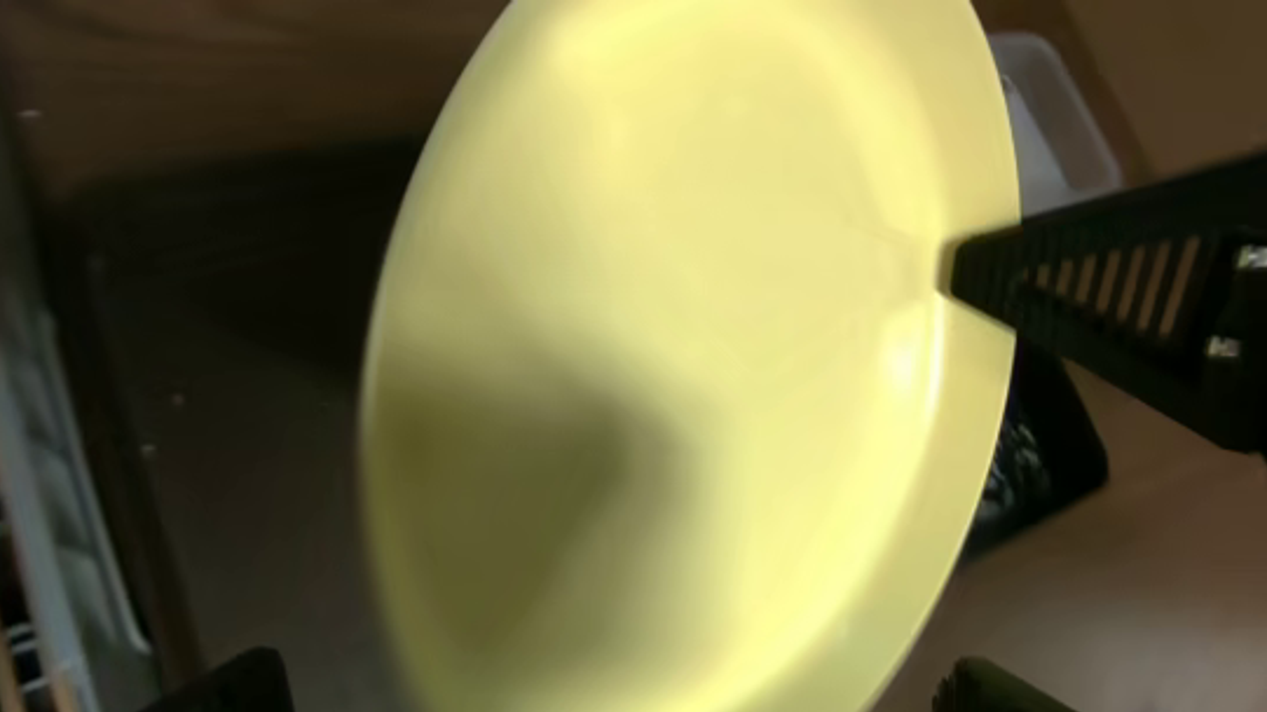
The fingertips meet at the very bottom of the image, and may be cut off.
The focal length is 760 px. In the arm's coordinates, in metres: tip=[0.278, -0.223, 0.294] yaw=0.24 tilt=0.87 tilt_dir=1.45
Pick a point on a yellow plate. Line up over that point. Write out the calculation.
Yellow plate: pixel (687, 378)
Spot straight below the gripper: (508, 690)
Offset right in the image ≈ 0.030 m
Offset up in the image ≈ 0.062 m
Image right, in the arm's axes = (cos(yaw), sin(yaw)) = (cos(0.24), sin(0.24)) = (0.971, 0.238)
Image up, in the arm's axes = (-sin(yaw), cos(yaw)) = (-0.238, 0.971)
Move = offset right × image right + offset up × image up = 0.030 × (0.971, 0.238) + 0.062 × (-0.238, 0.971) = (0.014, 0.067) m
Target = tip + move = (0.278, -0.223) + (0.014, 0.067) = (0.292, -0.156) m
Length of the move = √(0.014² + 0.067²) = 0.068 m
Lined up before the move (within 0.02 m)? 0.068 ≥ 0.02, so no
